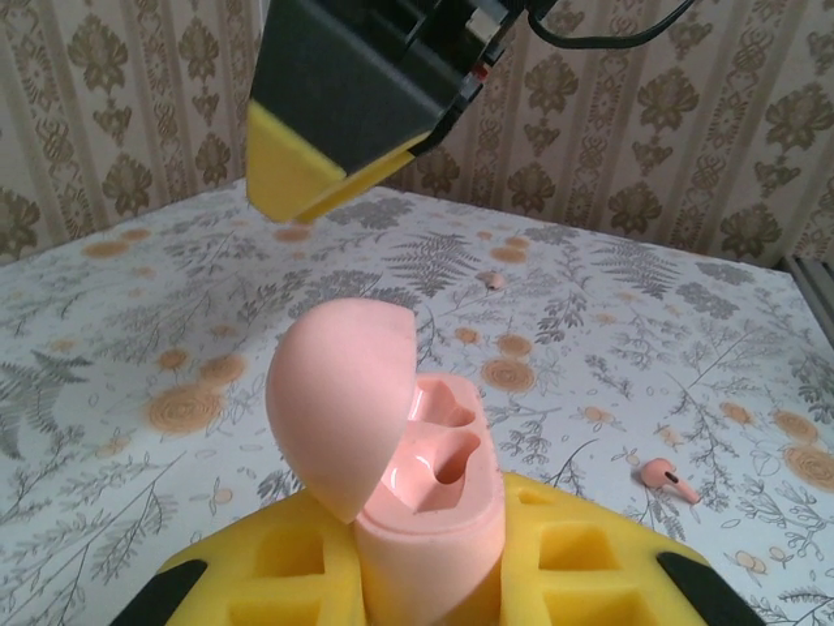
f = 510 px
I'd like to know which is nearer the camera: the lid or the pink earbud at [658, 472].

the lid

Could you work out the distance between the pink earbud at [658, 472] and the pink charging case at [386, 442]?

27.6cm

